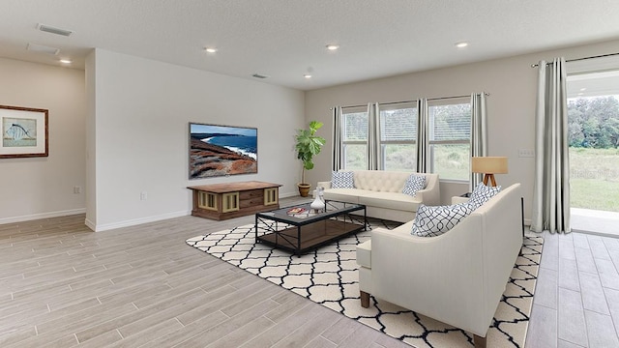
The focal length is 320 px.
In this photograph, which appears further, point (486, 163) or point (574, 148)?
point (574, 148)

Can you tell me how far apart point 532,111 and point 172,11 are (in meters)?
5.05

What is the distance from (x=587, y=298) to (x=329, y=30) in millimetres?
3603

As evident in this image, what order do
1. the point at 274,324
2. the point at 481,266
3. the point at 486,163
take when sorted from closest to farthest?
the point at 481,266, the point at 274,324, the point at 486,163

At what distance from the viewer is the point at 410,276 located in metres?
2.04

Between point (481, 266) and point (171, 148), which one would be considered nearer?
point (481, 266)

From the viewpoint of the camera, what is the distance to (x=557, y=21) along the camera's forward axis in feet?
11.6

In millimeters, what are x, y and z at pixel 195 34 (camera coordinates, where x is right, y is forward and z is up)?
(-1424, 3949, 1751)

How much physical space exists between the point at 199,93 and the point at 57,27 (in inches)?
89.9

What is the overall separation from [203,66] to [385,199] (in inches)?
150

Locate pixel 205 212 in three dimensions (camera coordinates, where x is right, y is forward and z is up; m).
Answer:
(-1.81, 5.48, -0.66)

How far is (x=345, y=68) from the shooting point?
559 centimetres

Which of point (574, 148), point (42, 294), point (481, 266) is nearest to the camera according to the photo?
point (481, 266)

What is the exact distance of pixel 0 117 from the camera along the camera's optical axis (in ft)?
16.2

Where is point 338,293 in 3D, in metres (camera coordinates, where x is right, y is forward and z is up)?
(0.24, 2.60, -0.98)

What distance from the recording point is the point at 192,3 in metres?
3.12

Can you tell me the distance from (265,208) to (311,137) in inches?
84.8

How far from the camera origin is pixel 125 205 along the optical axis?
4871 millimetres

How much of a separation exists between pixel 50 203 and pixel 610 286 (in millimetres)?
7657

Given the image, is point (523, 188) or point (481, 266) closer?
point (481, 266)

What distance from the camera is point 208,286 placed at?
2.74 meters

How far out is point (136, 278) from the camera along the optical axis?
290 cm

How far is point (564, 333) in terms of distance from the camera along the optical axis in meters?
2.01
